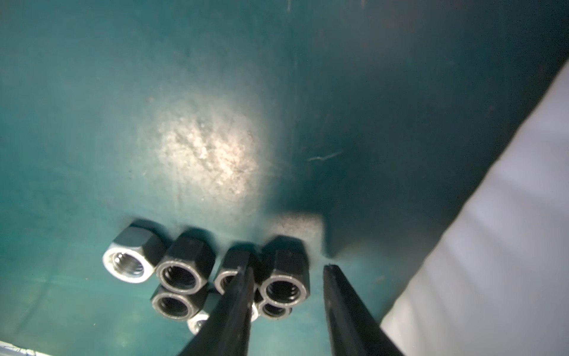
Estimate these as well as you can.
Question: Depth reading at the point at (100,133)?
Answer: 8.2 centimetres

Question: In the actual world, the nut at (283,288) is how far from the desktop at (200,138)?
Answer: 7.7 centimetres

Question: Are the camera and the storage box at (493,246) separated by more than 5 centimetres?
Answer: Yes

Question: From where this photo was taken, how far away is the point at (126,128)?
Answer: 8.0 centimetres

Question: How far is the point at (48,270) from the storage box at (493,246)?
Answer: 22.8 centimetres

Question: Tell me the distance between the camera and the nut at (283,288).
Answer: 9.9 centimetres

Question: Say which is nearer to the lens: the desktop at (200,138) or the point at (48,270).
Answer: The desktop at (200,138)

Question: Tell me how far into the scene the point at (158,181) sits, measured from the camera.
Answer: 8.9 centimetres

